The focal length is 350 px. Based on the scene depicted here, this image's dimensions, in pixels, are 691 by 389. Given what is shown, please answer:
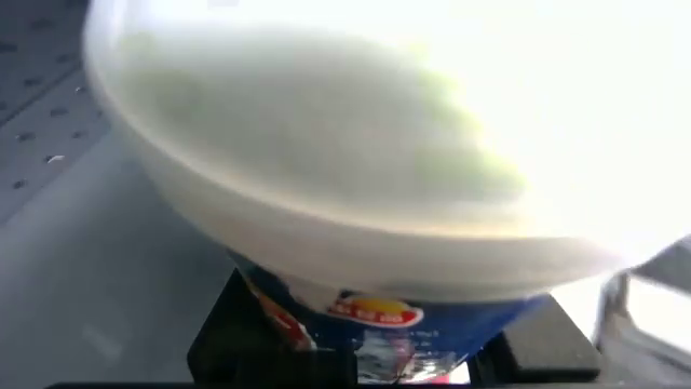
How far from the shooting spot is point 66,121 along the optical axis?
0.257m

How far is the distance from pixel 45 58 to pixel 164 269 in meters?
0.158

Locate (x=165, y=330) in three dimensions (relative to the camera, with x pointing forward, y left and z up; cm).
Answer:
(21.6, 10.8, -7.8)

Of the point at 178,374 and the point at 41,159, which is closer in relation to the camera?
the point at 178,374

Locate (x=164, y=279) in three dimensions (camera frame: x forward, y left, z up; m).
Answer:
(0.231, 0.116, -0.050)

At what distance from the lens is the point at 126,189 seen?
261 millimetres

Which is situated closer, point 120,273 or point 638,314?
point 120,273

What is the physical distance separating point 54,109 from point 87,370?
0.175 metres

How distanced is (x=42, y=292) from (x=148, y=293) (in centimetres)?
6.4

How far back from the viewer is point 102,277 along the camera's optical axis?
22.9 cm

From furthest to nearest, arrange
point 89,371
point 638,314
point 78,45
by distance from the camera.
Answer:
1. point 638,314
2. point 78,45
3. point 89,371

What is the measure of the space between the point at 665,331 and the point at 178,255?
479 millimetres

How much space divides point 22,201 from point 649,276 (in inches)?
23.78

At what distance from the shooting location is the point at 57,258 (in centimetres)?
23.3

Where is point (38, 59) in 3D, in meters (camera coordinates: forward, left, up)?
(0.227, 0.196, 0.092)

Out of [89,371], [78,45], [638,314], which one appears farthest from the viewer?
[638,314]

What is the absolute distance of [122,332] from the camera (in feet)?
0.702

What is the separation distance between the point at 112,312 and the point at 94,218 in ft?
0.231

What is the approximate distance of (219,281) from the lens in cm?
23.2

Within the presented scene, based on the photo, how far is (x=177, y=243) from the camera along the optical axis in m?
0.243

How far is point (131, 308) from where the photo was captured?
0.725ft

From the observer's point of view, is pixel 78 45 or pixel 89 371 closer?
pixel 89 371

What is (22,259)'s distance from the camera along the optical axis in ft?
0.757
